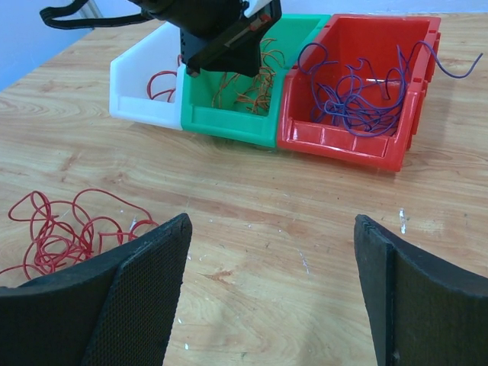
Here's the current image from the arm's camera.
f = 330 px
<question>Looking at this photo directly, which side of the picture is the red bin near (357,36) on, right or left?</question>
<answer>right</answer>
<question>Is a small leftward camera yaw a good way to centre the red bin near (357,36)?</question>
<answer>no</answer>
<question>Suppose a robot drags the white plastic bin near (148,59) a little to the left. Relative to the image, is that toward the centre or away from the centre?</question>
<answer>away from the centre</answer>
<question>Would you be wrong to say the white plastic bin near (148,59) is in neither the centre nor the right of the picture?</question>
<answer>no</answer>
